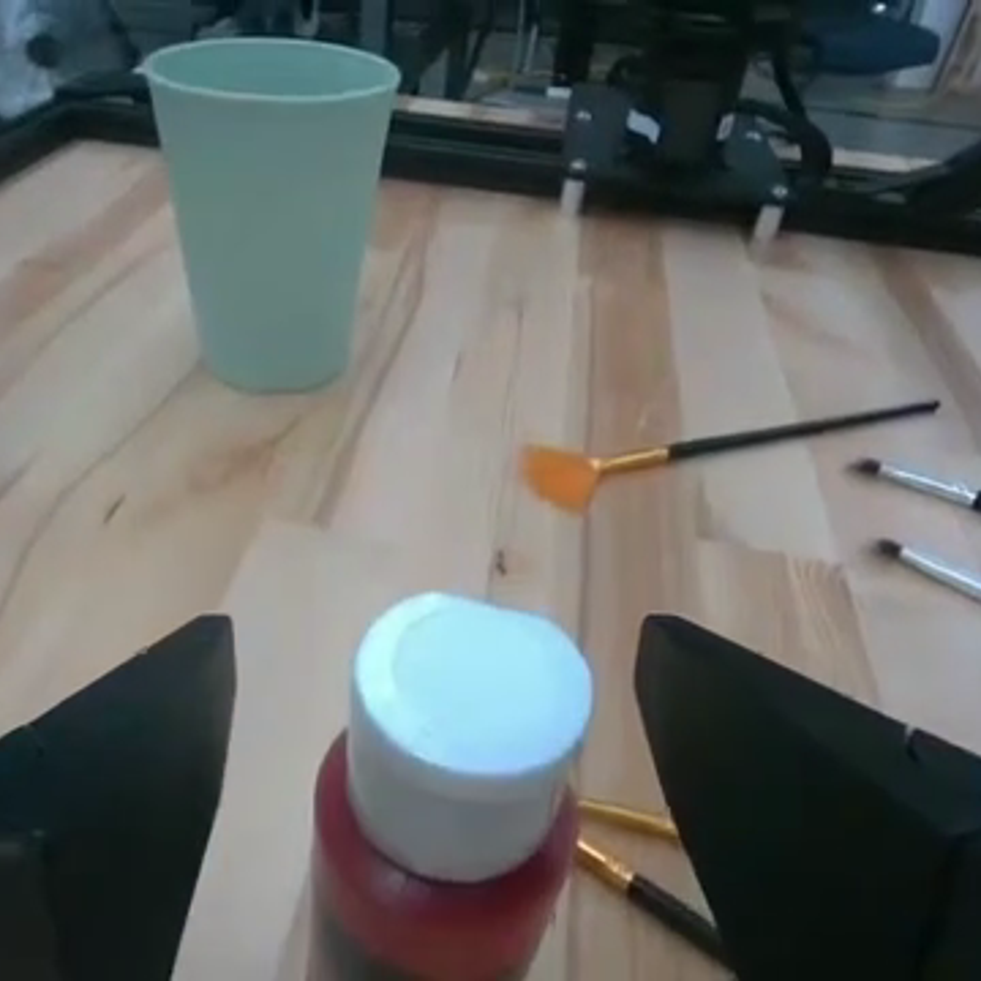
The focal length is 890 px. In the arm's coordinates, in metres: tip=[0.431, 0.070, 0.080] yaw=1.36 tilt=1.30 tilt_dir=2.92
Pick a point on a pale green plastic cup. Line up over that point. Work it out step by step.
Pale green plastic cup: pixel (271, 205)
Spot straight below the gripper: (452, 653)
Error right in the picture ≈ -0.041 m
Error up in the picture ≈ 0.200 m
Picture right, in the arm's axes = (cos(yaw), sin(yaw)) = (cos(1.36), sin(1.36)) = (0.209, 0.978)
Picture up, in the arm's axes = (-sin(yaw), cos(yaw)) = (-0.978, 0.209)
Move = error right * picture right + error up * picture up = -0.041 * (0.209, 0.978) + 0.200 * (-0.978, 0.209) = (-0.204, 0.002) m
New position = tip + move = (0.431, 0.070) + (-0.204, 0.002) = (0.227, 0.072) m
Distance to move = sqrt((-0.204)^2 + 0.002^2) = 0.204 m
Lined up already (within 0.02 m)? 0.204 >= 0.02, so no
